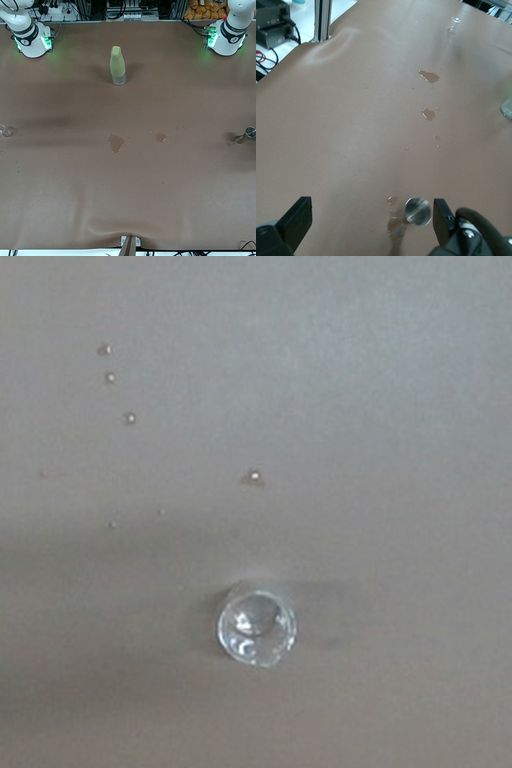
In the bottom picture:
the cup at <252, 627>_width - 5.9 centimetres
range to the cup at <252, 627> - 59.9 centimetres
